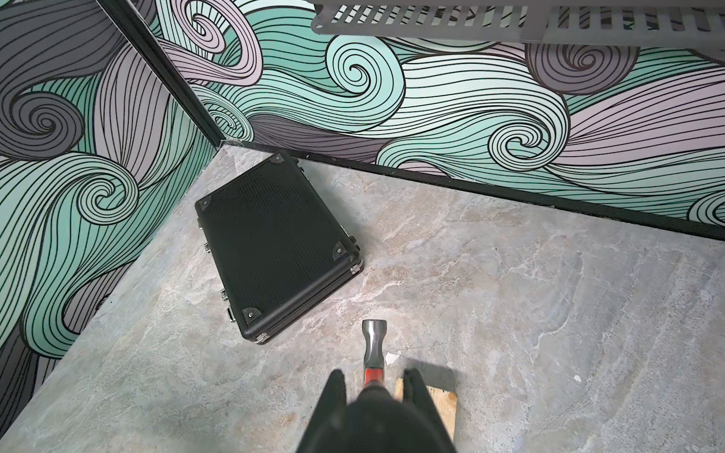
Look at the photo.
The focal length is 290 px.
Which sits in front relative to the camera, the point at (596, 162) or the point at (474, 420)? The point at (474, 420).
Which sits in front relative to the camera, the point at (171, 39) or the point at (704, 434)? The point at (704, 434).
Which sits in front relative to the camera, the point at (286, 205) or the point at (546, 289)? The point at (546, 289).
